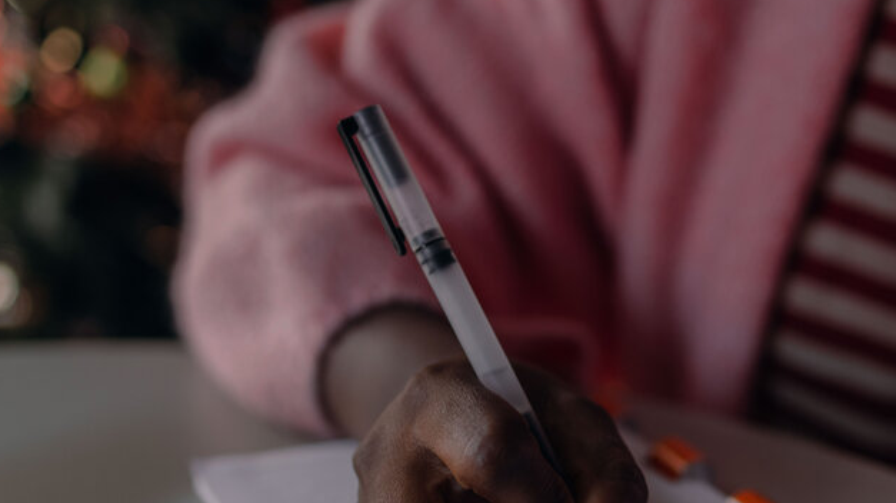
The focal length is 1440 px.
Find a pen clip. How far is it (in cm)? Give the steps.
Location: (370, 180)
Edges: (340, 119), (403, 256)
Apparent size = √((403 − 340)² + (256 − 119)²) = 151 px
Real size ≈ 3.6 cm
Depth = focal length × real size ÷ apparent size = 1440 × 3.6 ÷ 151 = 34.3 cm
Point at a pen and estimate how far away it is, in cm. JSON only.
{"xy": [450, 287], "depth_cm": 34.6}
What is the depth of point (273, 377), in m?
0.454
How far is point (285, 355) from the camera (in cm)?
44.6
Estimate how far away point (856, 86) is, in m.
0.513
